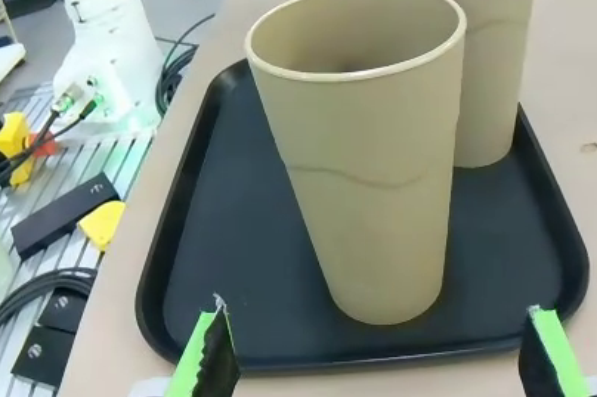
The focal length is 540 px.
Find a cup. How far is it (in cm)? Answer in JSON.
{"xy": [337, 53], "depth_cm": 24.7}
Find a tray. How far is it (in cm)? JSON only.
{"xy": [232, 238], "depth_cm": 33.9}
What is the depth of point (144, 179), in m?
0.399
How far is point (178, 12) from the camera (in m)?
2.970
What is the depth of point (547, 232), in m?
0.314
